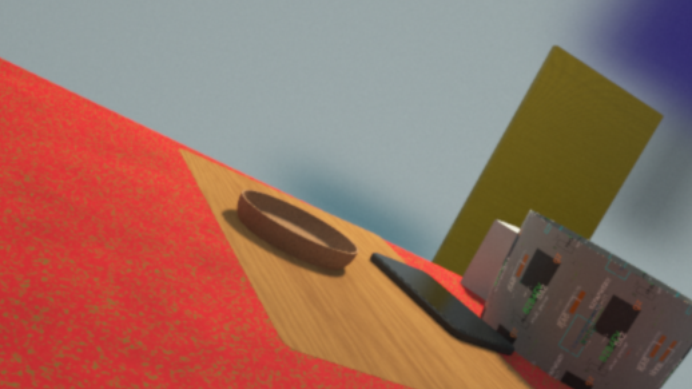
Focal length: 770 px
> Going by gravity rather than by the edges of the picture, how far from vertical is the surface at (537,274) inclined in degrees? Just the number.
4
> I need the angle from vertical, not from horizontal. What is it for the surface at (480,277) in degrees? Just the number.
0
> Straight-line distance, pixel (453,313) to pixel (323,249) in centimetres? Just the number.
13.6
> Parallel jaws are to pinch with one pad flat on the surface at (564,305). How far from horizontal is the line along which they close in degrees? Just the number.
4
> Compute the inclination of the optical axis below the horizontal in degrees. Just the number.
7
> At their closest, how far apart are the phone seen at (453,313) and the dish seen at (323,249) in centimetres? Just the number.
5.3
